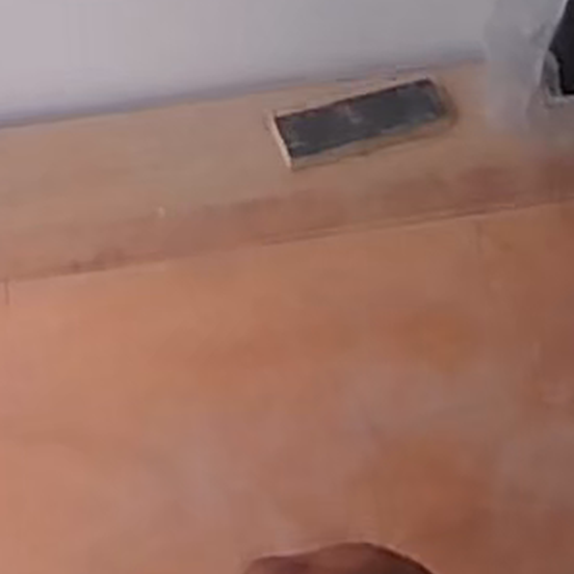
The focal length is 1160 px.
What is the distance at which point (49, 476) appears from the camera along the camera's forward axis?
958mm

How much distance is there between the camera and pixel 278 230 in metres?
1.09

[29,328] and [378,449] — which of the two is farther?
[29,328]

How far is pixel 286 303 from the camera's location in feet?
3.39

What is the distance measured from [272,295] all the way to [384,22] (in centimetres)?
35.3

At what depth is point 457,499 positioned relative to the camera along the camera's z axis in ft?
3.06

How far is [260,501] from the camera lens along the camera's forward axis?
36.45 inches

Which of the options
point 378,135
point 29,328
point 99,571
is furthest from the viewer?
point 378,135

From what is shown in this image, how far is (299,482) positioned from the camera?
92.9cm

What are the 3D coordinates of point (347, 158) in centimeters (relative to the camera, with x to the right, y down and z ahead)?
(6.0, -12.7, 114.4)

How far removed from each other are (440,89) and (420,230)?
0.19 meters

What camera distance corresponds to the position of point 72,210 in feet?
3.65

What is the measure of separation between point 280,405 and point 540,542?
0.775 feet

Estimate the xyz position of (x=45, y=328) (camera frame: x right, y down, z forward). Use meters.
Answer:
(-0.215, 0.037, 1.037)

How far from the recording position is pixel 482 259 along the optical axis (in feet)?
3.44

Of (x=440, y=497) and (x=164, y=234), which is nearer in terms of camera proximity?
(x=440, y=497)

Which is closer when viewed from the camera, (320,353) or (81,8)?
(320,353)

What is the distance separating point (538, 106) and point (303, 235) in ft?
0.90

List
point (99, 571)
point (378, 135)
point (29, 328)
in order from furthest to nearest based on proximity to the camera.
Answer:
point (378, 135) > point (29, 328) > point (99, 571)

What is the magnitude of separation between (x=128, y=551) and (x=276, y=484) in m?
0.13

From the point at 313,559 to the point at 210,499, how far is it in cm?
44.0

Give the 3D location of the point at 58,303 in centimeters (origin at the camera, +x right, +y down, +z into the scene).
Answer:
(-20.7, 1.5, 105.3)

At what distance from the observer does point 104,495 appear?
0.95 m
